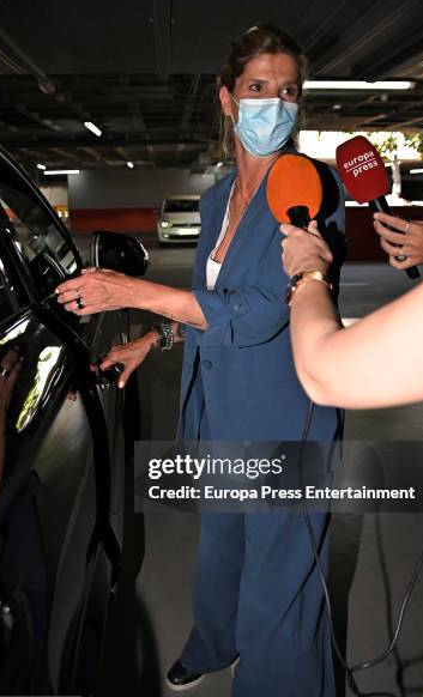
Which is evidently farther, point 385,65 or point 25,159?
point 25,159

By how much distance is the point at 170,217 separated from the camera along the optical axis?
61.9ft

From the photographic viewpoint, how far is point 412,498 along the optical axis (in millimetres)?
3157

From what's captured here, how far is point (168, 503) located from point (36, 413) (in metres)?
1.96

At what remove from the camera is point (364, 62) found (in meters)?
7.50

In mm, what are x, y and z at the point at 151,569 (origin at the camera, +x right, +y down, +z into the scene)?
(-242, 893, 2539)

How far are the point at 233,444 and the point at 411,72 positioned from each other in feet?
26.8

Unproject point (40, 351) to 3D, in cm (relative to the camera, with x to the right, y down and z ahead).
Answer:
(-38, 1, 141)

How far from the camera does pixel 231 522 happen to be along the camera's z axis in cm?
171

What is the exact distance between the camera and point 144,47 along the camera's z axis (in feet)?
19.1

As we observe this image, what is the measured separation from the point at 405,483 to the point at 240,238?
7.25 feet

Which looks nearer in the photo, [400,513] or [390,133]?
[400,513]

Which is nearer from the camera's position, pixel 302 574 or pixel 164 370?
pixel 302 574

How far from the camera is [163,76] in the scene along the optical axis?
22.9ft

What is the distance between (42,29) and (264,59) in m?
4.49

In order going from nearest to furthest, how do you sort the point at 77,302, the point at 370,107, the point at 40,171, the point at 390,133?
the point at 77,302 < the point at 370,107 < the point at 390,133 < the point at 40,171

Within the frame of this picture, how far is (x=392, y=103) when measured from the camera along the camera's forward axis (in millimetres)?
12532

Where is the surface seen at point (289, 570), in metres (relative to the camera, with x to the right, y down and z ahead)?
(0.19, 0.54, 1.53)

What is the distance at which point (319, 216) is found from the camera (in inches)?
55.8

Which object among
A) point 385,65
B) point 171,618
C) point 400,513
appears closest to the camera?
point 171,618

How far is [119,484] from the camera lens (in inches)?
74.1

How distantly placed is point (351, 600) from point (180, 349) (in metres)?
4.44

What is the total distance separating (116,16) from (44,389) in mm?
4441
